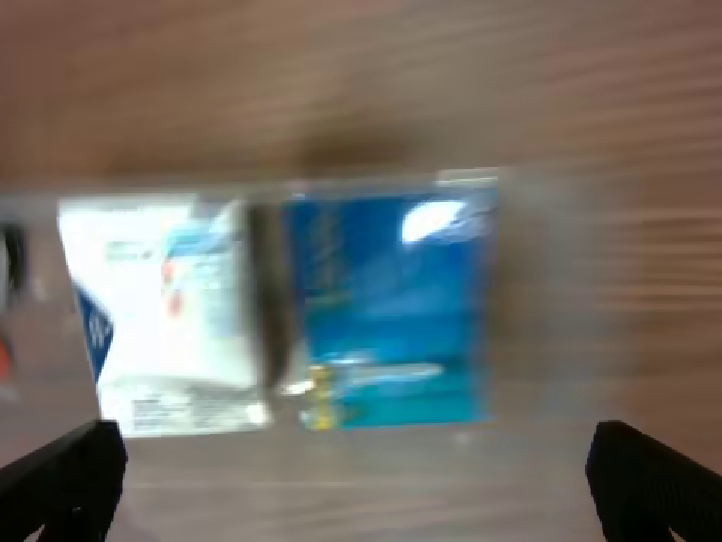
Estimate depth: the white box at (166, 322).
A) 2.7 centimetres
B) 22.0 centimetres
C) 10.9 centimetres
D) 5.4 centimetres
B) 22.0 centimetres
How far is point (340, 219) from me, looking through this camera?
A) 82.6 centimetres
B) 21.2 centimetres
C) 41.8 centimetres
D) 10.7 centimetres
B) 21.2 centimetres
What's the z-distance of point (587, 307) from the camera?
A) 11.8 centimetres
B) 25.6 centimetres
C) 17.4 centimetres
B) 25.6 centimetres
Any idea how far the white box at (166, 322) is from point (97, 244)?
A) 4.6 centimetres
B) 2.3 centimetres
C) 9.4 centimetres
A) 4.6 centimetres
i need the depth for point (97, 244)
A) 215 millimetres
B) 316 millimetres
A) 215 millimetres
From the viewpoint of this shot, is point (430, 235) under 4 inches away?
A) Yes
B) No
B) No
